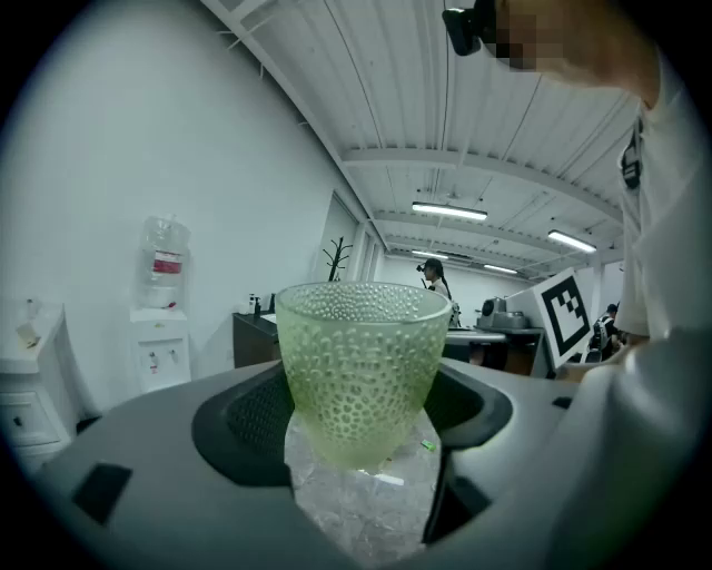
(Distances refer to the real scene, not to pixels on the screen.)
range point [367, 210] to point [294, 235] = 201 centimetres
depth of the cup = 5 centimetres
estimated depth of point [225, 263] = 105 centimetres
